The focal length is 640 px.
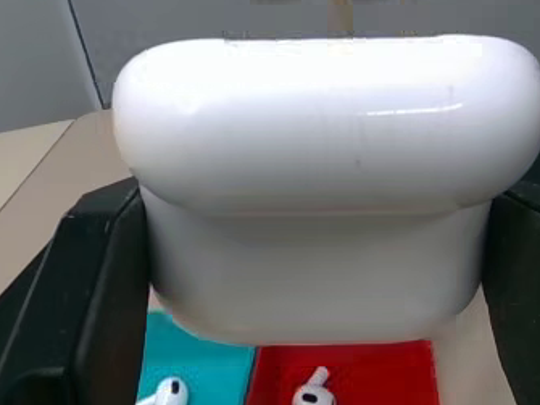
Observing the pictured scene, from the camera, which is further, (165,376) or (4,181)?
(4,181)

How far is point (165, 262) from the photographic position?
92mm

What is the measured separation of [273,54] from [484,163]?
0.027m

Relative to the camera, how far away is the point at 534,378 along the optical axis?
0.260 feet

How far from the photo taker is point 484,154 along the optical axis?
72mm

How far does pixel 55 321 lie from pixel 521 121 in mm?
56

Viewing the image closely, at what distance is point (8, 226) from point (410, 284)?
19.45 inches

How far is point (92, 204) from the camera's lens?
85mm

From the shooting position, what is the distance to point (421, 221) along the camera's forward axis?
0.087 metres

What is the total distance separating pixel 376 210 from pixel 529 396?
0.098 ft

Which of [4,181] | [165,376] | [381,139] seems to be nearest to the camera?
[381,139]

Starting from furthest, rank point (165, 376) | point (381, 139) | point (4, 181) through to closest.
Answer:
1. point (4, 181)
2. point (165, 376)
3. point (381, 139)

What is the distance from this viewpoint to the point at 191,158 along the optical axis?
73mm

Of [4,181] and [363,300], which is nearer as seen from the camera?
[363,300]

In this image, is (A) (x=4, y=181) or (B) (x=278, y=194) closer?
(B) (x=278, y=194)

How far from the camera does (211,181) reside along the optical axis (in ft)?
0.243

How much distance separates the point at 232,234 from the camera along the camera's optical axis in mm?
88

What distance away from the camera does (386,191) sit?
0.247 ft

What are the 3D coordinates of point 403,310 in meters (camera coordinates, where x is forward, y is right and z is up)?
(0.095, 0.019, -0.016)

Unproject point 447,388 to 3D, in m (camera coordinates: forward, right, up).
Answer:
(0.279, 0.076, -0.079)

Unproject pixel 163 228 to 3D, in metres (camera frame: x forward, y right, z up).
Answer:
(0.089, -0.015, -0.004)
